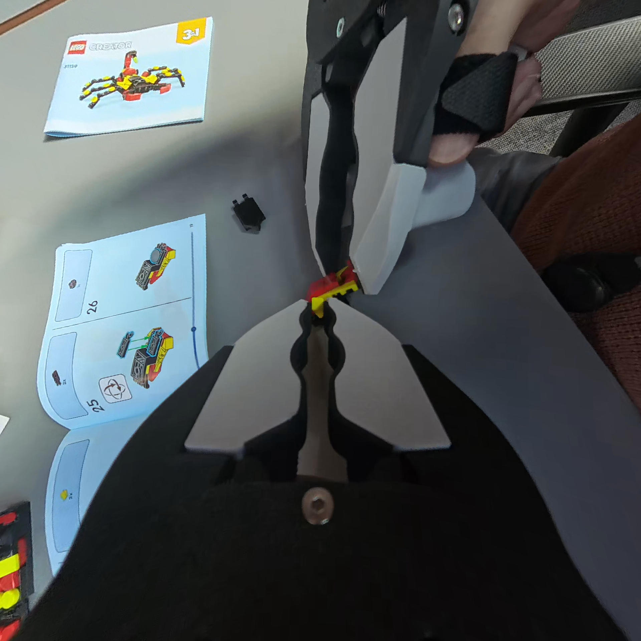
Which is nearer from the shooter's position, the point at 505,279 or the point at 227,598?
the point at 227,598

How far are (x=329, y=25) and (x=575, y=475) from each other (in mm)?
240

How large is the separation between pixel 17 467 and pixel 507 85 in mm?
325

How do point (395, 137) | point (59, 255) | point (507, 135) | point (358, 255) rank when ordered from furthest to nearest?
point (507, 135), point (59, 255), point (358, 255), point (395, 137)

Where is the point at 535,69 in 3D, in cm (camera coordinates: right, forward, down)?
(9.8, 12.2, -11.4)

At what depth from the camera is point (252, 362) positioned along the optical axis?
87mm

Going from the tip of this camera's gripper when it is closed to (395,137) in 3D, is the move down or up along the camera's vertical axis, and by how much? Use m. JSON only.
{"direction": "up", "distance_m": 0.053}

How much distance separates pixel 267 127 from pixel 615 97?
379mm

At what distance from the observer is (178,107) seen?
0.213 m

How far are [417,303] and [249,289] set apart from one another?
0.351 ft

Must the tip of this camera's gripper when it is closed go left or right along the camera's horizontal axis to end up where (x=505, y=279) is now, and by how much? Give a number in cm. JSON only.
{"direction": "right", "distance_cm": 11.0}

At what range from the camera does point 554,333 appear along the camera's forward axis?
150 mm

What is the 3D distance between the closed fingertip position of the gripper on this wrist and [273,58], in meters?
0.214

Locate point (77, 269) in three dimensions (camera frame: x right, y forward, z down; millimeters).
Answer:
(-169, 187, -35)

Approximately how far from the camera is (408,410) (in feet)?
0.236

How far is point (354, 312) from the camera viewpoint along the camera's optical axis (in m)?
0.112

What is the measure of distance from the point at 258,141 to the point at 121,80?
143 mm

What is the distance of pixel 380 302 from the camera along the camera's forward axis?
0.166 m

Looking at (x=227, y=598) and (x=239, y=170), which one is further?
(x=239, y=170)

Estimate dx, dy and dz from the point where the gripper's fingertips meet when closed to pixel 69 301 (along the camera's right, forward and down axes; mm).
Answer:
(-165, 34, -3)

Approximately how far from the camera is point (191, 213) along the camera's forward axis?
0.194 meters

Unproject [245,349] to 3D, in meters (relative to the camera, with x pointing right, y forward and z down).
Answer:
(-0.026, 0.092, 0.010)

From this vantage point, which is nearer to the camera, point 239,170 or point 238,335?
point 238,335

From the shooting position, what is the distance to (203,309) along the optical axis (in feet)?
0.541

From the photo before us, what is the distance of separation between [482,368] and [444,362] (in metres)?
0.021

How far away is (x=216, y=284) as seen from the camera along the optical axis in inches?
7.12

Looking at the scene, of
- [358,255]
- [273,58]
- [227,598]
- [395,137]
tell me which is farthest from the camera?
[273,58]
